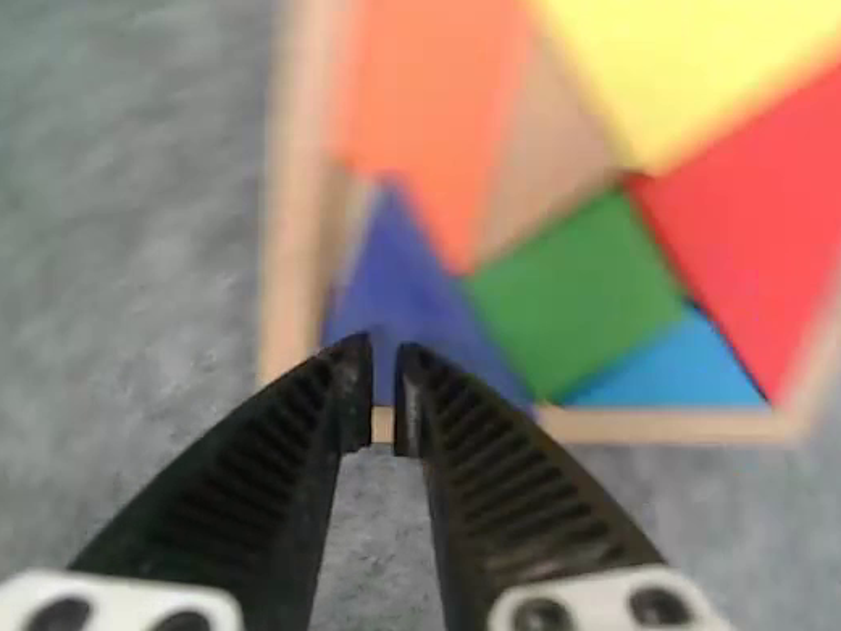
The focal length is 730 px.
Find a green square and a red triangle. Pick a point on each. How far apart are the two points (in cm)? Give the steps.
Green square: at (586, 291), depth ≈ 14.2 cm
Red triangle: at (754, 218), depth ≈ 14.2 cm
Gap across the image ≈ 3.5 cm
Depth gap = 14.2 − 14.2 = 0.0 cm
Distance = √(gap across the image² + depth gap²) = √(3.5² + 0.0²) = 3.5 cm
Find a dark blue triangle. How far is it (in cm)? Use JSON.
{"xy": [399, 296], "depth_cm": 13.6}
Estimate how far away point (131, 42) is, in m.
0.115
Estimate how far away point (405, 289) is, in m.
0.135
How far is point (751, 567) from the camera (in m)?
0.208
